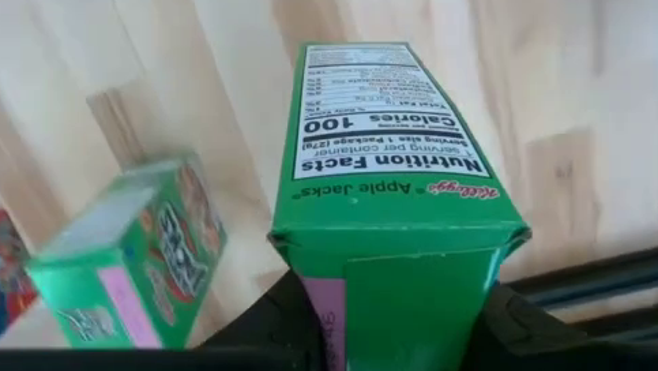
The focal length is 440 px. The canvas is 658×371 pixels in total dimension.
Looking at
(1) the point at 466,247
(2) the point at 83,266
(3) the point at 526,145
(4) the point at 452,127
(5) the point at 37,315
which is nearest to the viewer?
(1) the point at 466,247

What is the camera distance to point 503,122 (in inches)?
11.22

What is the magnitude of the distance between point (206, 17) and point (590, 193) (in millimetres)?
280

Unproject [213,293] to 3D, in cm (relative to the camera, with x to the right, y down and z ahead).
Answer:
(-9.0, 8.4, 34.2)

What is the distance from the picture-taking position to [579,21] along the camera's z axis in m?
0.259

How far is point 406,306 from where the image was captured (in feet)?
0.234

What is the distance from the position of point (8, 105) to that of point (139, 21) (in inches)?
4.18

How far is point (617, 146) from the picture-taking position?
0.292 meters

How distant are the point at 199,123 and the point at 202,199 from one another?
0.050 m

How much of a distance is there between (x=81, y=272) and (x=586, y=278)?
32.9cm

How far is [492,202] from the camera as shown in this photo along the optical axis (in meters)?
0.072

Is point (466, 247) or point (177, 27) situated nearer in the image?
point (466, 247)

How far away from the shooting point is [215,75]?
274mm

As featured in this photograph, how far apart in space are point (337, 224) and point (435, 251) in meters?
0.016

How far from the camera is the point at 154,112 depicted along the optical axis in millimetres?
283

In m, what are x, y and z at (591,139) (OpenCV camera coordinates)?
(0.174, -0.030, 0.290)

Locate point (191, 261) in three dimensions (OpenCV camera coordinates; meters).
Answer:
(-0.079, 0.043, 0.253)

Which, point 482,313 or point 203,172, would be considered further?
point 203,172

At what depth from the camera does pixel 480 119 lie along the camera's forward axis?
0.932ft

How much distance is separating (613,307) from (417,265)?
13.43 inches

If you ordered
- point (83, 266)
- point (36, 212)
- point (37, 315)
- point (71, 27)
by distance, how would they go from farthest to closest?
point (37, 315)
point (36, 212)
point (71, 27)
point (83, 266)

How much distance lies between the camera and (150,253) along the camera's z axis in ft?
0.690
